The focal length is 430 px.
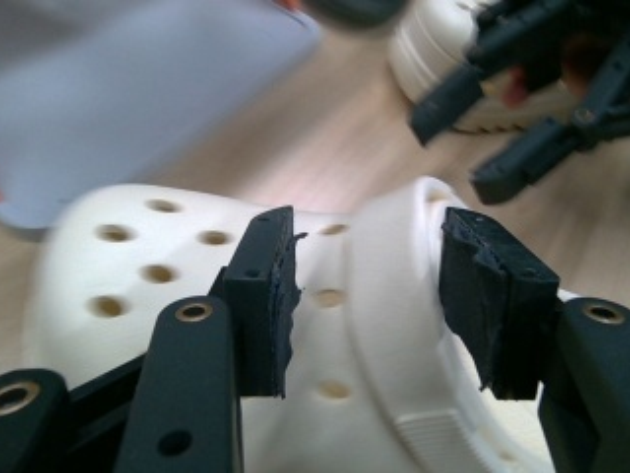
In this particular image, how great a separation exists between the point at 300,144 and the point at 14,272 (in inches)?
6.32

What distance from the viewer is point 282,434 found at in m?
0.12

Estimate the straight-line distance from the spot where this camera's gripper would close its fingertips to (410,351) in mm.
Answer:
27

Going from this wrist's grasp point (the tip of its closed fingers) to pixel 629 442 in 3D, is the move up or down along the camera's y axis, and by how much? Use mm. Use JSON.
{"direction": "down", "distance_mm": 16}

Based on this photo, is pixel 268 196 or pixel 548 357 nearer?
pixel 548 357

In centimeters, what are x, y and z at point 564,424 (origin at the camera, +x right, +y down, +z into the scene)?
(4.0, 3.0, 6.7)

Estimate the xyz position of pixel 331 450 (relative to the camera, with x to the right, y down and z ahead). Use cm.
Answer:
(0.5, 6.1, 12.1)

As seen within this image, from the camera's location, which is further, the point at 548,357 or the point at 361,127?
the point at 361,127

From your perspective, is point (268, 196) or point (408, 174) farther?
point (408, 174)

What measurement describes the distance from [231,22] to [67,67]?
11.0 centimetres

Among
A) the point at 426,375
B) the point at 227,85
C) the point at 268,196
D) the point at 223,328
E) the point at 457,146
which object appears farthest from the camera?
the point at 457,146

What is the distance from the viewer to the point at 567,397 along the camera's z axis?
0.223 ft

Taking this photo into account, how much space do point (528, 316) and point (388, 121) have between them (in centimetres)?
23.8

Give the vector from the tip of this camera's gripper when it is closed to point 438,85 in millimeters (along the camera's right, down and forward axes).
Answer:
(46, -79, 88)

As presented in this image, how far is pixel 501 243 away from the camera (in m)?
0.08

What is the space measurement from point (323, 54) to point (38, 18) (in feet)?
0.60

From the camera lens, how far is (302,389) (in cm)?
12.5

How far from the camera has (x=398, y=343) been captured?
0.12 m

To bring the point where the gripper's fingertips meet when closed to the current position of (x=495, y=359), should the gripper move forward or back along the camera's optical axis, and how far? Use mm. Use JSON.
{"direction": "back", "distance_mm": 37}

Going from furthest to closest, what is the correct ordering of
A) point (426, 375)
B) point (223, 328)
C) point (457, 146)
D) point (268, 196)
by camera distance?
point (457, 146) → point (268, 196) → point (426, 375) → point (223, 328)

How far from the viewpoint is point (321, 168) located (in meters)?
0.26

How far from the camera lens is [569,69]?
210 millimetres

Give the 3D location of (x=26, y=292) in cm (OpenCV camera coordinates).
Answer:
(-12.4, 2.4, 18.7)

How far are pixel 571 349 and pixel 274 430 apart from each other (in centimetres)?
8.4

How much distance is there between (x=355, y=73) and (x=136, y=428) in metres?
0.30

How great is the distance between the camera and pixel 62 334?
0.378 ft

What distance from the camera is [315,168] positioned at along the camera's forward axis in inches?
10.07
